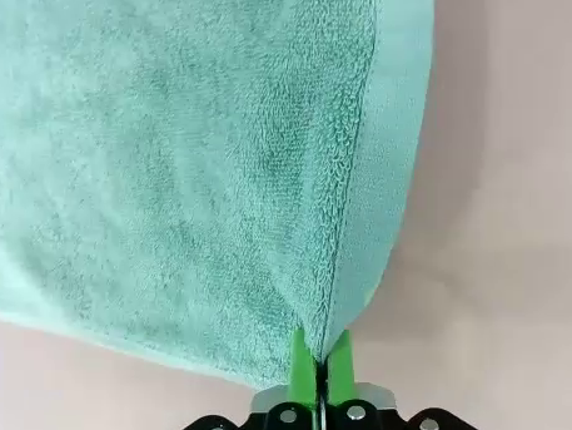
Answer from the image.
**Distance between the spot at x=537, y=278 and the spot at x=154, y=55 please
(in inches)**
approximately 7.0 inches

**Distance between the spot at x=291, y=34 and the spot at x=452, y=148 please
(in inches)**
approximately 2.9 inches

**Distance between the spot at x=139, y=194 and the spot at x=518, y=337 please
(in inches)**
approximately 6.9 inches

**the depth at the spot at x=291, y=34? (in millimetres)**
approximately 144 millimetres

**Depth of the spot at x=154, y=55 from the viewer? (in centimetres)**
approximately 16.2 centimetres

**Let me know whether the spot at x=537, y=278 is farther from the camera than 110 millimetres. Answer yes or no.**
yes

